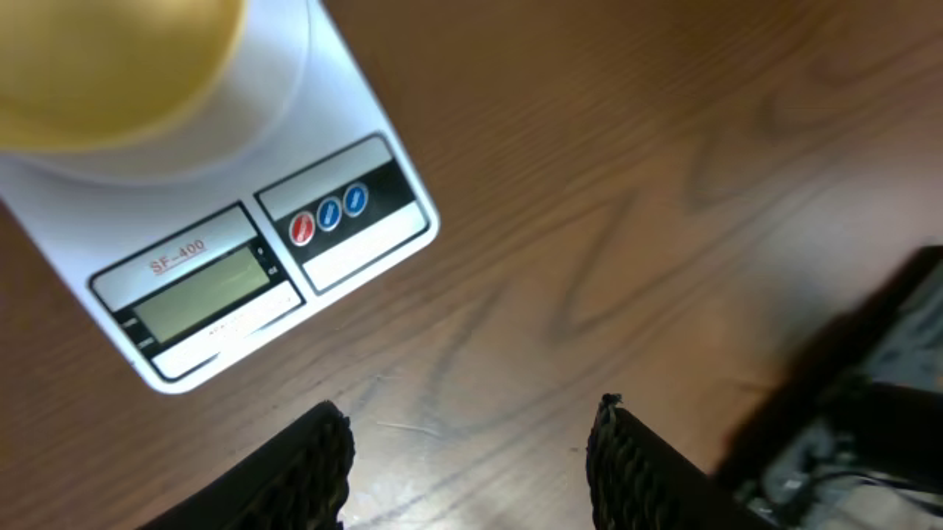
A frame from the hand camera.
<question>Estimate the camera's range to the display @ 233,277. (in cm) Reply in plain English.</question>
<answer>Measured from the camera, the display @ 233,277 is 21.2 cm away.</answer>
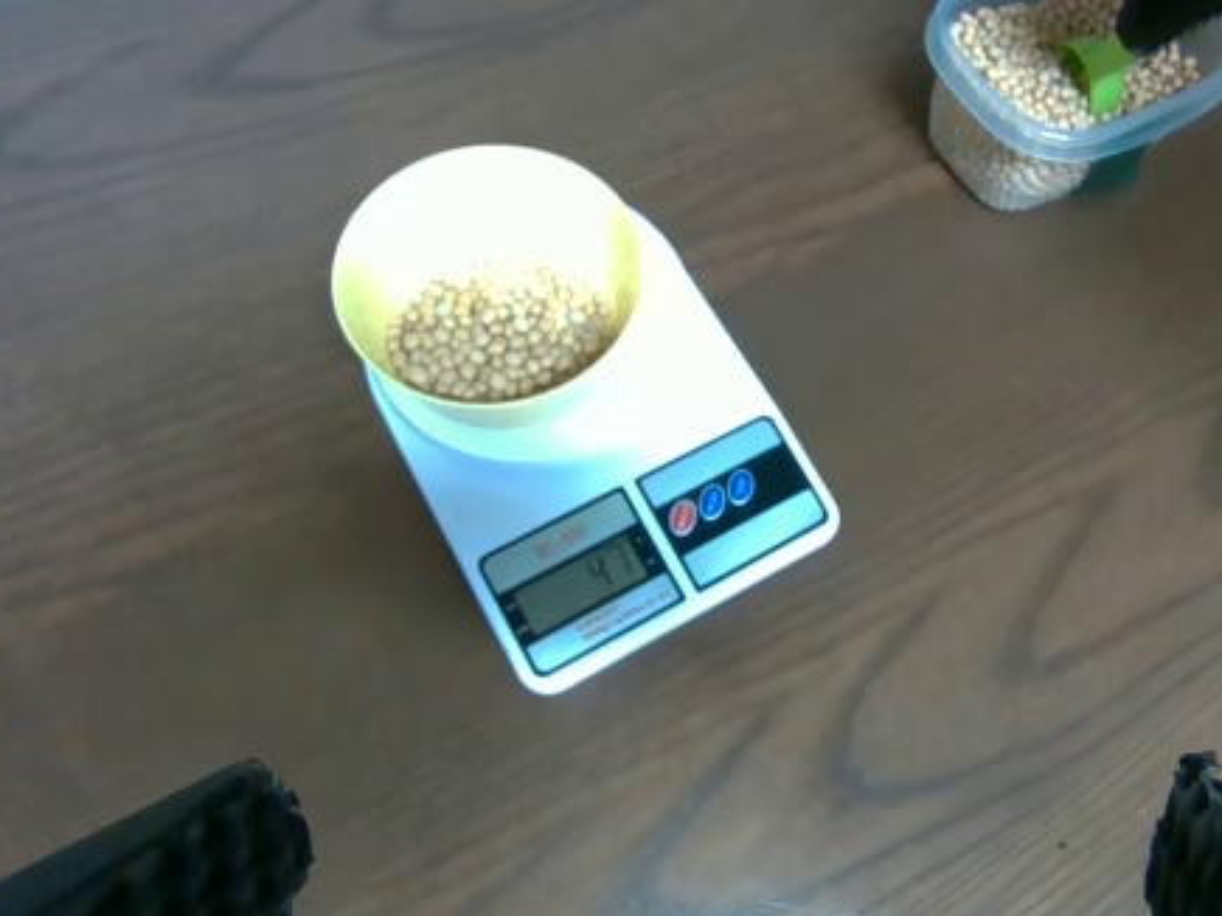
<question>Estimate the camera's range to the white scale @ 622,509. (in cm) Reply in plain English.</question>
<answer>Measured from the camera, the white scale @ 622,509 is 38.1 cm away.</answer>
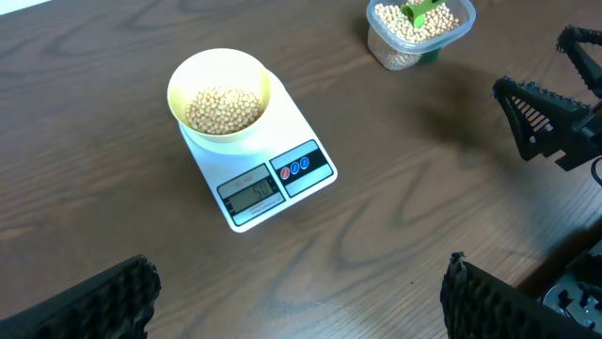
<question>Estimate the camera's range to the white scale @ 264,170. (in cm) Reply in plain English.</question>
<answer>Measured from the camera, the white scale @ 264,170 is 38.1 cm away.</answer>
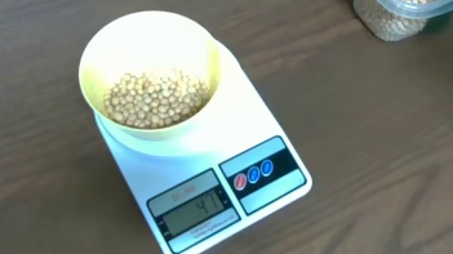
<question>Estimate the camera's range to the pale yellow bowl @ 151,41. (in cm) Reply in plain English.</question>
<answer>Measured from the camera, the pale yellow bowl @ 151,41 is 38.4 cm away.</answer>
